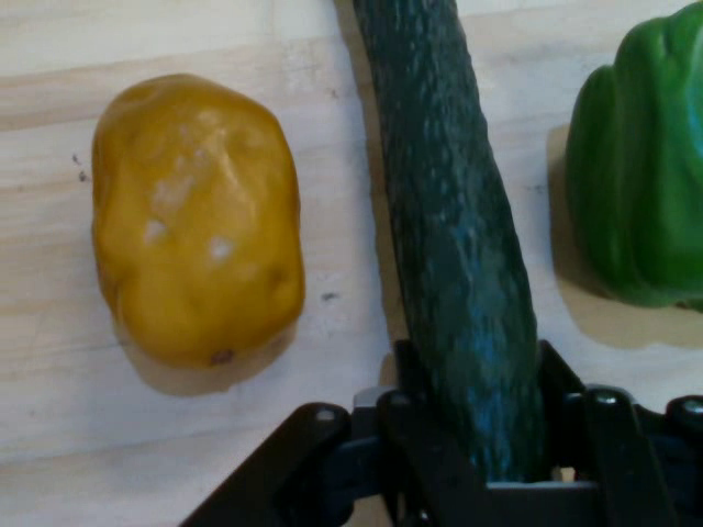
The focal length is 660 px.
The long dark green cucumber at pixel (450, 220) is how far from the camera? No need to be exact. 18 cm.
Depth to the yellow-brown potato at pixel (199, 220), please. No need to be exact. 17 cm.
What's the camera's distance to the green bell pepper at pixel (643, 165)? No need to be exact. 18 cm.
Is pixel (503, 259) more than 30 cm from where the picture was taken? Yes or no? No.
